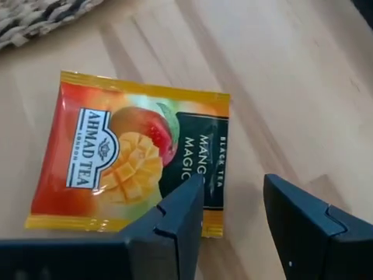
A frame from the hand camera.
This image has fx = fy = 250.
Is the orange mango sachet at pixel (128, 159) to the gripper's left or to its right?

left

